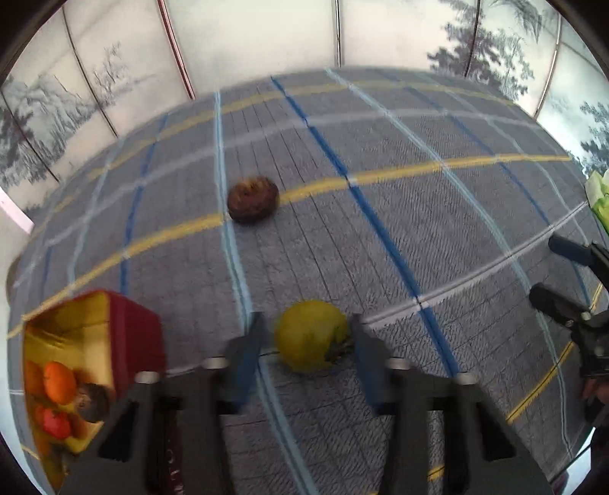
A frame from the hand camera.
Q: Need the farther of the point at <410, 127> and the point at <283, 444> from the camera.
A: the point at <410, 127>
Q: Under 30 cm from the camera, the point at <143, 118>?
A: no
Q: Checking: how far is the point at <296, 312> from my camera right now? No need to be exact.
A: approx. 11 cm
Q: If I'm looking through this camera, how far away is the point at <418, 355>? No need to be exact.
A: approx. 12 cm
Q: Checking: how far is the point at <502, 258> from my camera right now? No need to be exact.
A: approx. 14 cm
